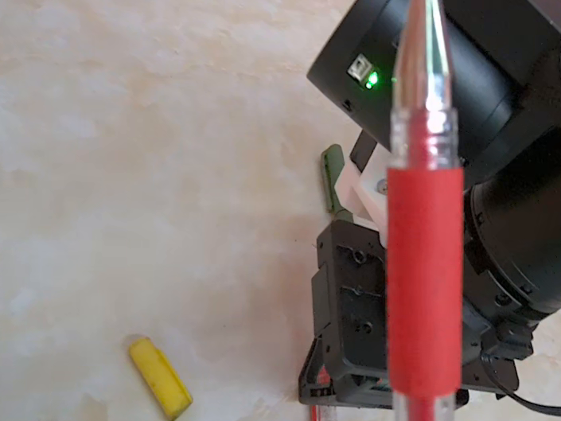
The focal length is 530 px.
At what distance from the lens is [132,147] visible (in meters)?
0.369

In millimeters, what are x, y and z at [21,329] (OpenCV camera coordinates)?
(-115, 54, 289)

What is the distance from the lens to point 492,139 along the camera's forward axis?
141mm

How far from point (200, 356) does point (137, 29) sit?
9.31 inches

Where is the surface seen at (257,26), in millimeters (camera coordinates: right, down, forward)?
(-13, -142, 477)

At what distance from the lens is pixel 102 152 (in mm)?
360

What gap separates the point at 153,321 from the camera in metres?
0.307

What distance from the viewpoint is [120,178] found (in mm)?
353

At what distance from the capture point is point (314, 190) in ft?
1.289

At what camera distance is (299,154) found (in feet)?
1.341

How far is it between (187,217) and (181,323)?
6.6cm

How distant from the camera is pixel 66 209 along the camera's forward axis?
0.331 meters

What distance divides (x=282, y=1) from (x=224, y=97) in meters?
0.140

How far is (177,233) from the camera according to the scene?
13.42 inches

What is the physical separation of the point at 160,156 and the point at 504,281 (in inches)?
10.12

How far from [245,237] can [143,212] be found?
0.058 metres

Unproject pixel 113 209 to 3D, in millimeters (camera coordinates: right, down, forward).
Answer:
(-88, 1, 339)
